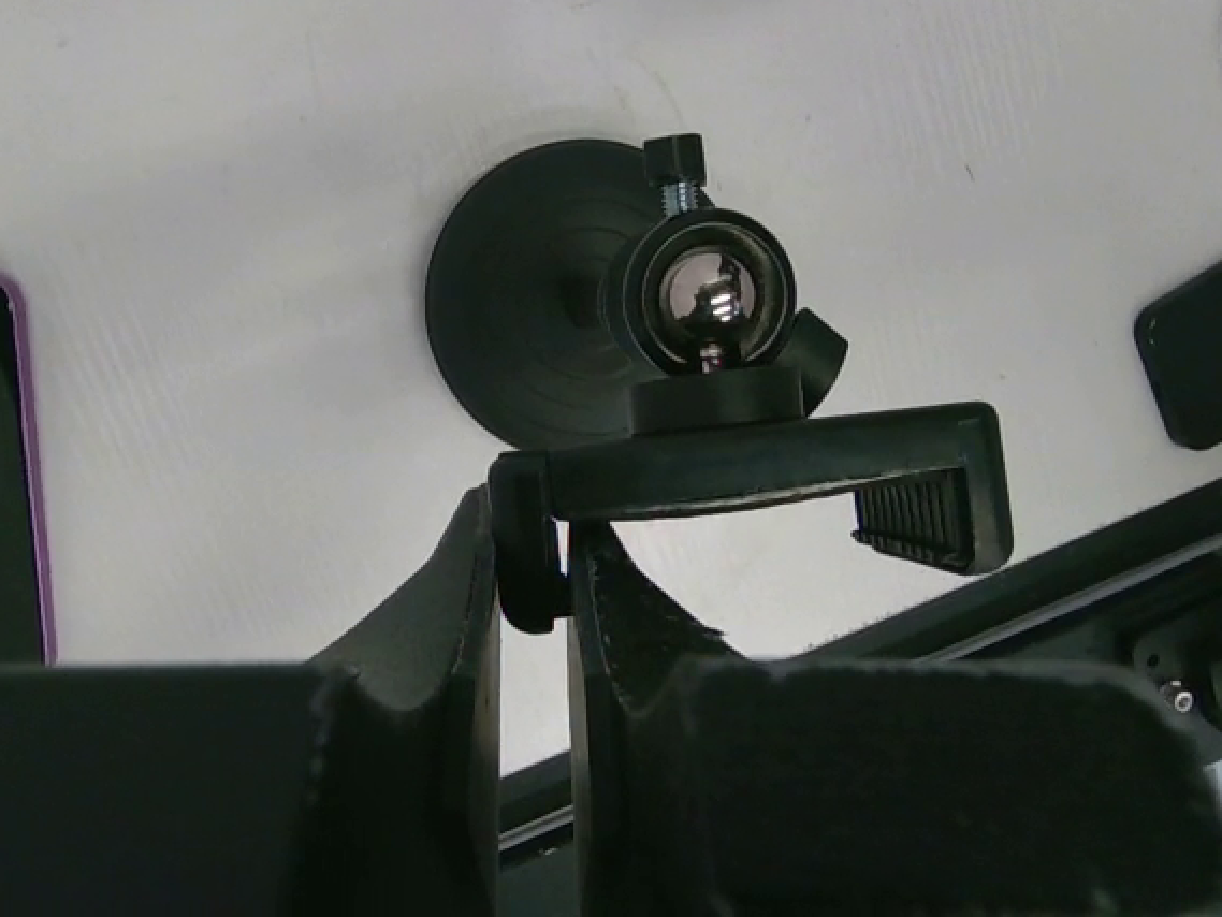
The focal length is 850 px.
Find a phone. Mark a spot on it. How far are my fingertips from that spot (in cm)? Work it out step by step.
Where the fingertips would meet: pixel (541, 512), depth ≈ 14.9 cm
Phone: pixel (1186, 325), depth ≈ 35.3 cm
Forward = object depth − fingertip depth = 35.3 − 14.9 = 20.4 cm
Right of the fingertips ≈ 27.1 cm
Down from the fingertips ≈ -5.5 cm
Distance = √(forward² + right² + down²) = √(20.4² + 27.1² + (-5.5)²) = 34.4 cm
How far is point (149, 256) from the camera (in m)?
0.278
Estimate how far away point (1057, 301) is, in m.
0.344
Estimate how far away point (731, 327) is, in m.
0.125
